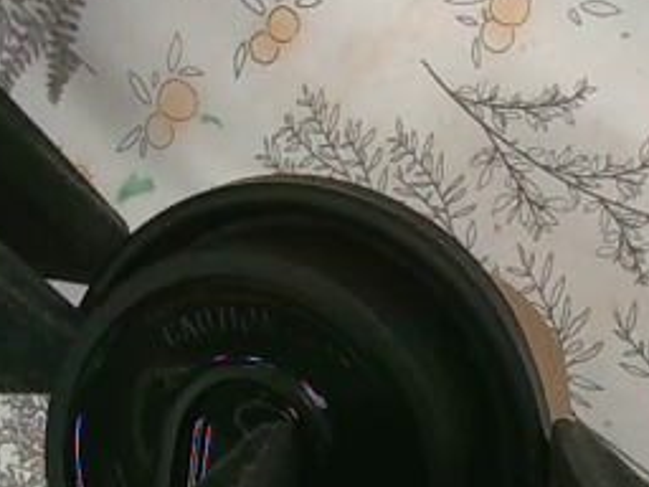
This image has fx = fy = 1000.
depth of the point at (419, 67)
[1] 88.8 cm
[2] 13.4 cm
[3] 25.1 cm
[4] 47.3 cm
3

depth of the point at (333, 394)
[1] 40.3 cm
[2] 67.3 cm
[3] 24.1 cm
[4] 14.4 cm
4

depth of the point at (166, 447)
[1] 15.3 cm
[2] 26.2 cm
1

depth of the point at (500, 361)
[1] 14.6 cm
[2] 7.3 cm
1

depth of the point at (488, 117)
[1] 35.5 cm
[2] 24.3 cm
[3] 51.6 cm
2

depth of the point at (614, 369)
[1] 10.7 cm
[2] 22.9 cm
2

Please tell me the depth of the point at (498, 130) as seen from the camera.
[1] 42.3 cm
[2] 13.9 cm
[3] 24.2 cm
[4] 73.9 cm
3

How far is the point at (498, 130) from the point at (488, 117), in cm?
0.4 cm

